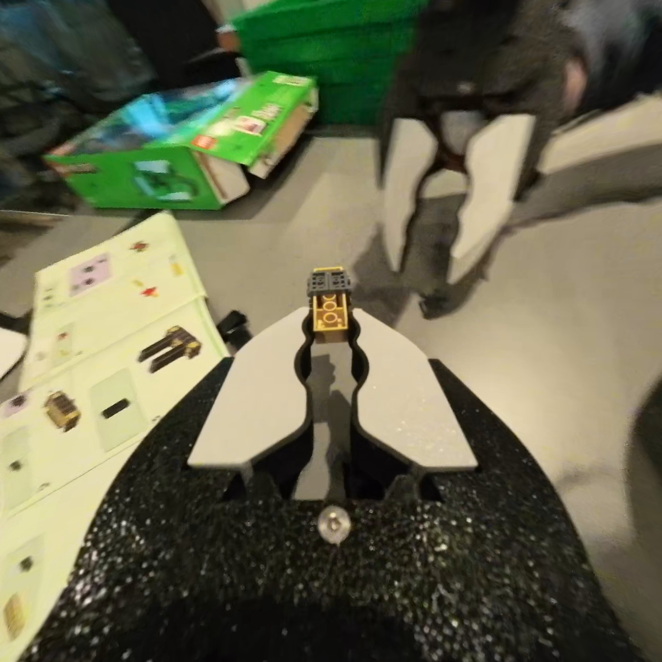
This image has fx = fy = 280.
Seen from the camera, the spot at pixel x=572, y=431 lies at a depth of 15.2cm.
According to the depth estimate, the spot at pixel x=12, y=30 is 246.3cm from the camera.
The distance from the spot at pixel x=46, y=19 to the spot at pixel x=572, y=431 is 463.2cm.
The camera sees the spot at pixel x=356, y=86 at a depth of 38.1cm.
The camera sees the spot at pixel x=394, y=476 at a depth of 6.9cm.
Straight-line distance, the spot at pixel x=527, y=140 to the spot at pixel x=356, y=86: 33.9cm.
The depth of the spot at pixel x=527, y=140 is 14.7cm.
